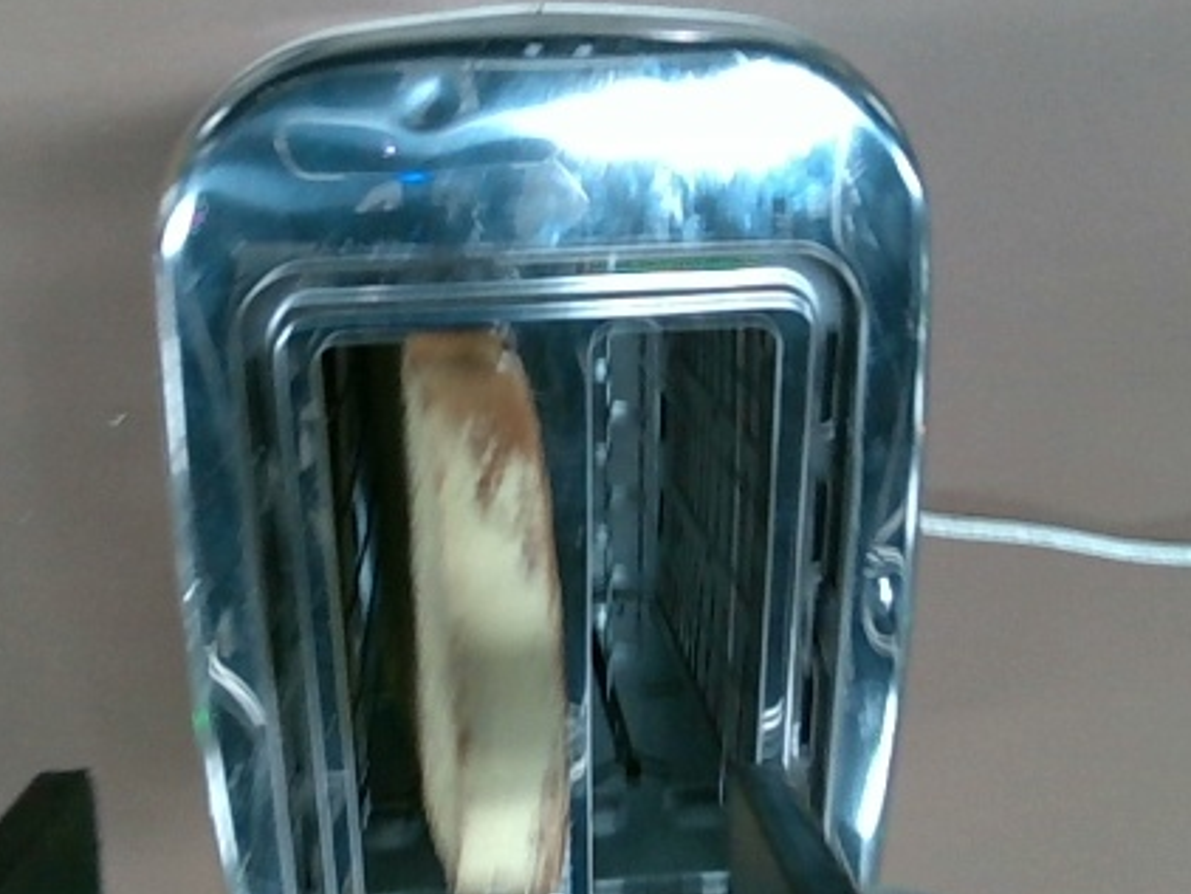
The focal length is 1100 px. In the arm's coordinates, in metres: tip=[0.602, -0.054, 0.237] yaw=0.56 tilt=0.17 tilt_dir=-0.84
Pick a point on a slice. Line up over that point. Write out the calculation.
Slice: pixel (486, 613)
Where the gripper would land: (419, 658)
Offset right in the image ≈ 0.012 m
Offset up in the image ≈ 0.011 m
Image right, in the arm's axes = (cos(yaw), sin(yaw)) = (cos(0.56), sin(0.56)) = (0.847, 0.531)
Image up, in the arm's axes = (-sin(yaw), cos(yaw)) = (-0.531, 0.847)
Move = offset right * image right + offset up * image up = 0.012 * (0.847, 0.531) + 0.011 * (-0.531, 0.847) = (0.004, 0.016) m
Target = tip + move = (0.602, -0.054) + (0.004, 0.016) = (0.606, -0.038) m
Length of the move = sqrt(0.004^2 + 0.016^2) = 0.016 m
Lined up before the move (within 0.02 m)? 0.016 < 0.02, so yes
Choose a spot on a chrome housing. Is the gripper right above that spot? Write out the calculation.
Chrome housing: pixel (543, 212)
Where the gripper would land: (419, 658)
Offset right in the image ≈ 0.024 m
Offset up in the image ≈ 0.078 m
Image right, in the arm's axes = (cos(yaw), sin(yaw)) = (cos(0.56), sin(0.56)) = (0.847, 0.531)
Image up, in the arm's axes = (-sin(yaw), cos(yaw)) = (-0.531, 0.847)
Move = offset right * image right + offset up * image up = 0.024 * (0.847, 0.531) + 0.078 * (-0.531, 0.847) = (-0.021, 0.079) m
Target = tip + move = (0.602, -0.054) + (-0.021, 0.079) = (0.581, 0.025) m
Length of the move = sqrt((-0.021)^2 + 0.079^2) = 0.082 m
Lined up (within 0.02 m)? 0.082 >= 0.02, so no
